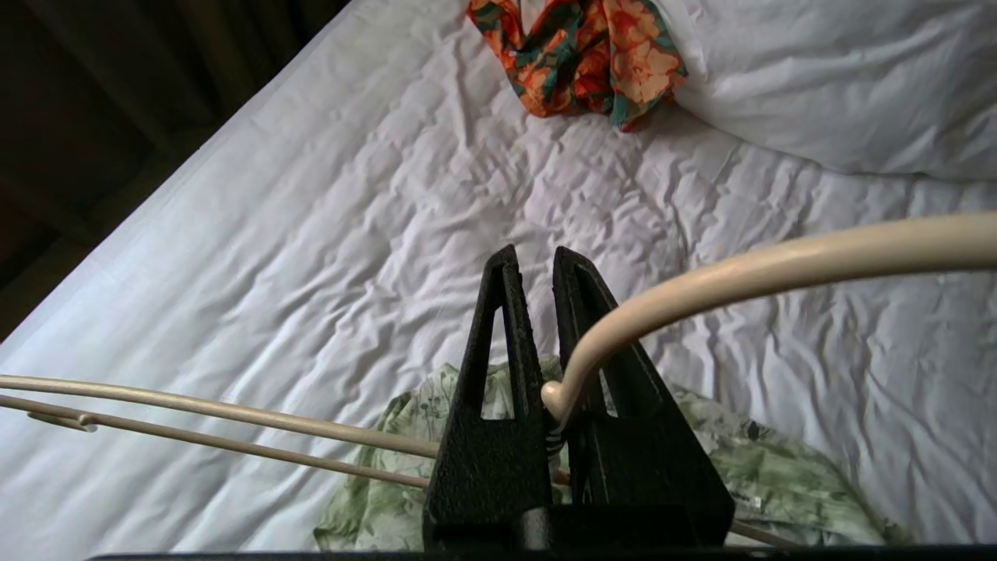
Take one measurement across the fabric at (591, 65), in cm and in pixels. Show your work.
Real size: about 27.2 cm
Endpoints: (502, 65), (682, 65)
Size in pixels = 682 - 502 = 180 px
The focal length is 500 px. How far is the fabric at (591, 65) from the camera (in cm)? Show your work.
Distance from the camera = focal length * real size / size in pixels = 500 * 27.2 / 180 = 75.6 cm
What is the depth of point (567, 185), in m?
0.727
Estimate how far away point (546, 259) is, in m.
0.679
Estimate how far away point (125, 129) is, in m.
1.391
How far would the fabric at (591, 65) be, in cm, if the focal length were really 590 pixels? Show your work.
Distance from the camera = focal length * real size / size in pixels = 590 * 27.2 / 180 = 89.2 cm
